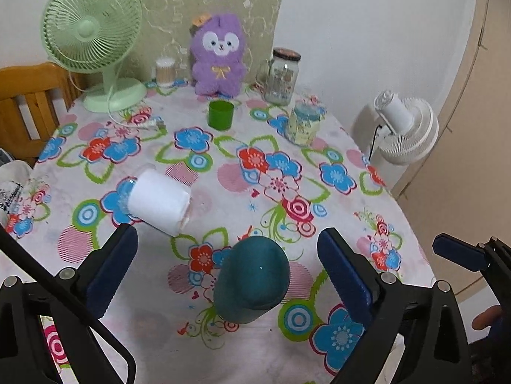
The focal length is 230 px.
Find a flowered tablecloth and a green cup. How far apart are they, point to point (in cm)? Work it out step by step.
Flowered tablecloth: at (235, 200), depth ≈ 34.3 cm
Green cup: at (221, 114), depth ≈ 44.8 cm
Difference in the image plane ≈ 15.3 cm
Depth difference = 44.8 − 34.3 = 10.5 cm
Straight-line distance = √(difference in the image plane² + depth difference²) = √(15.3² + 10.5²) = 18.6 cm
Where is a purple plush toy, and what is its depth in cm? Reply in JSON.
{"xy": [218, 55], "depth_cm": 52.3}
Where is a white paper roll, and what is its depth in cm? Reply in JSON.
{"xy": [160, 202], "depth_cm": 25.6}
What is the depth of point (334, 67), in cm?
68.0
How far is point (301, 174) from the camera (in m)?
0.401
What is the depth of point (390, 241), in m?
0.300
